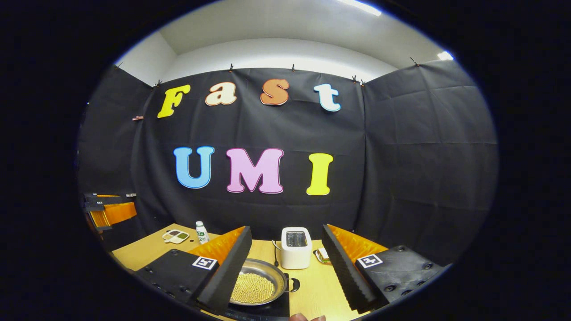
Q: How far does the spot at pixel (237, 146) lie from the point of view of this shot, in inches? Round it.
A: approx. 36 inches
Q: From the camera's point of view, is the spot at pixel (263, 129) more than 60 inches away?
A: no
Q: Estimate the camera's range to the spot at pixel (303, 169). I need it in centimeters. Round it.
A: approx. 94 centimeters
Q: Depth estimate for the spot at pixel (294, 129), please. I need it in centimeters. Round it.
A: approx. 95 centimeters
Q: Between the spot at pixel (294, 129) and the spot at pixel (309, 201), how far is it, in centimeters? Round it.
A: approx. 56 centimeters
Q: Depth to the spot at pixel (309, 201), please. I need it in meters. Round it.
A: approx. 0.94 meters
